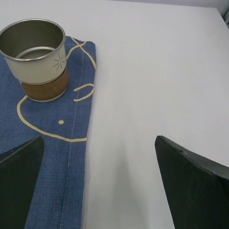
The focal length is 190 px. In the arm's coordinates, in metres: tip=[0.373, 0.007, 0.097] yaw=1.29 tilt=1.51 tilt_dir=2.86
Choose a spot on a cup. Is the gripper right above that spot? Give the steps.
Cup: at (35, 53)
Spot straight below the gripper: (97, 175)
Offset right in the image ≈ -0.090 m
Offset up in the image ≈ 0.150 m
Image right, in the arm's axes = (cos(yaw), sin(yaw)) = (cos(1.29), sin(1.29)) = (0.277, 0.961)
Image up, in the arm's axes = (-sin(yaw), cos(yaw)) = (-0.961, 0.277)
Move = offset right × image right + offset up × image up = -0.090 × (0.277, 0.961) + 0.150 × (-0.961, 0.277) = (-0.169, -0.045) m
Goal = tip + move = (0.373, 0.007) + (-0.169, -0.045) = (0.204, -0.038) m
Distance to move = √((-0.169)² + (-0.045)²) = 0.175 m
Lined up (within 0.02 m)? 0.175 ≥ 0.02, so no
